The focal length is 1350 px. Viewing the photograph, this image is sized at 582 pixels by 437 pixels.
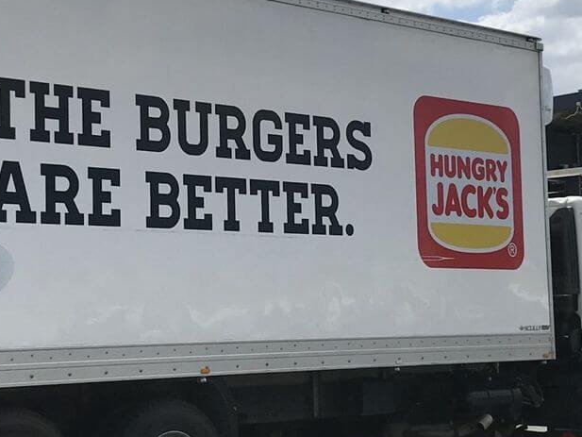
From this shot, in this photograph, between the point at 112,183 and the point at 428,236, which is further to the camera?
the point at 428,236

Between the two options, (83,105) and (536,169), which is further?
(536,169)

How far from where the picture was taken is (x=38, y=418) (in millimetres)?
8325

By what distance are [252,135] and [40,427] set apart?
8.50ft

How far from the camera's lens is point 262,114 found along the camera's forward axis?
31.6ft

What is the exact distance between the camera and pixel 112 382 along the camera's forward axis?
883 cm

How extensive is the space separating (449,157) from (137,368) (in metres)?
3.57

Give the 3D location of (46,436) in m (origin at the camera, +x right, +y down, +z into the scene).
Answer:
(-1.50, 1.34, 8.31)

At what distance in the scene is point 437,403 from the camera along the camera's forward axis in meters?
11.5

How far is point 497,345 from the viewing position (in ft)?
37.1

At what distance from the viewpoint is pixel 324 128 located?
395 inches

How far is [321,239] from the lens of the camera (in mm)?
9917

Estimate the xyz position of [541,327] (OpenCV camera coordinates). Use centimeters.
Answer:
(217, 94, 1176)

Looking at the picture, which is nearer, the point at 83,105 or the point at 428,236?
the point at 83,105

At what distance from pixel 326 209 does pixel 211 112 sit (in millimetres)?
1255

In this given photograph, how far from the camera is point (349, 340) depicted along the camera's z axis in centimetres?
1006

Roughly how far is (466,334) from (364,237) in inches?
56.2

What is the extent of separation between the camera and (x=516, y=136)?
11.7 metres

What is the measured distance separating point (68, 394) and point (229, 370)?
115 centimetres

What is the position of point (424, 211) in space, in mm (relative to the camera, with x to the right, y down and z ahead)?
(1056, -54, 10744)

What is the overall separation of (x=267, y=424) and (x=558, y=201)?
4.10 m
